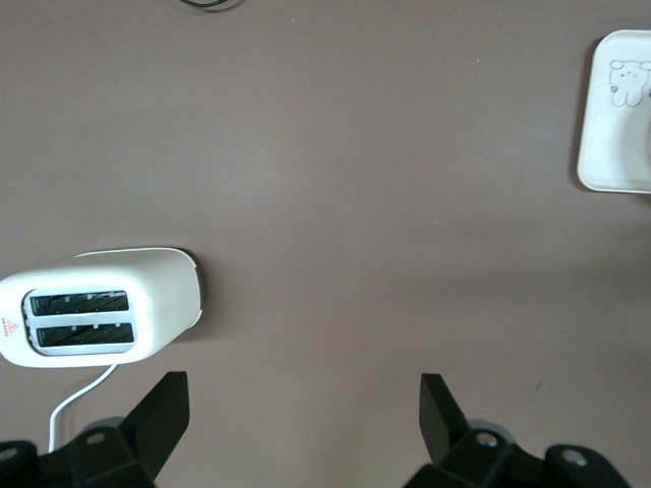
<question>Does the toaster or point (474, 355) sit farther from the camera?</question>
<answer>point (474, 355)</answer>
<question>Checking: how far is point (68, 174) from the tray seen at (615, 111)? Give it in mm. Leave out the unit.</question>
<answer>841</answer>
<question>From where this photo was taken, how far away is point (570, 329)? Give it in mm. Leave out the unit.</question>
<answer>616</answer>
